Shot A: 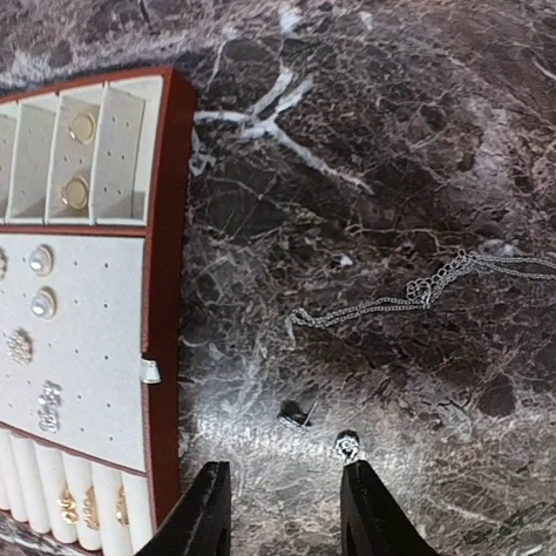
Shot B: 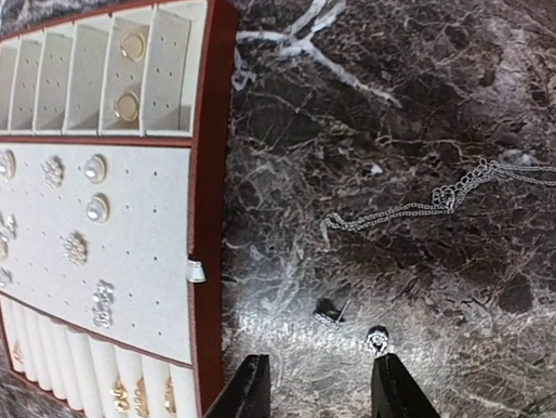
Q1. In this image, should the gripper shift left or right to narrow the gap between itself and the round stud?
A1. Left.

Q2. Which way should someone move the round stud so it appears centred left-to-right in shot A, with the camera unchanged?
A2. Right.

